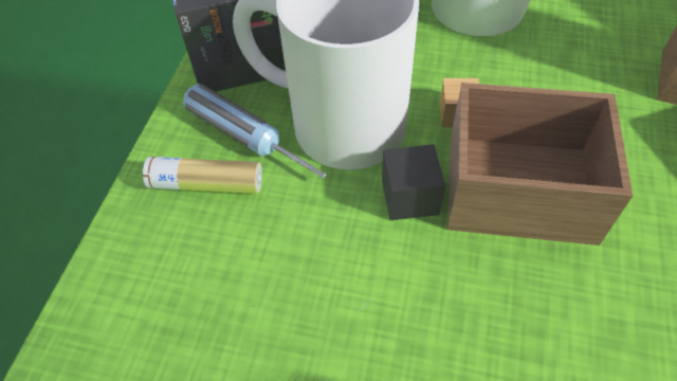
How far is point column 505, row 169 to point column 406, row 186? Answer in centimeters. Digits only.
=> 7.1
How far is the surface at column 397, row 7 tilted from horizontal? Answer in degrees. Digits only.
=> 90
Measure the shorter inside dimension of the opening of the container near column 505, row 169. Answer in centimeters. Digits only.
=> 5.9
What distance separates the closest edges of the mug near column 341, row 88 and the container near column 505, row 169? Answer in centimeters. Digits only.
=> 2.8
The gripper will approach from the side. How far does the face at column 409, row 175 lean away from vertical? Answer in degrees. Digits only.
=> 90
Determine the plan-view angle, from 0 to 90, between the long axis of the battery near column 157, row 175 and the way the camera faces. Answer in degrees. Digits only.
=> 83
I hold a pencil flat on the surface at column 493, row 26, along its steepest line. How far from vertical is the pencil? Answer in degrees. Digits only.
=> 7
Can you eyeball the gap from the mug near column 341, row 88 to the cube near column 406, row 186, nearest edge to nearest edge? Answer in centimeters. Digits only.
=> 1.2
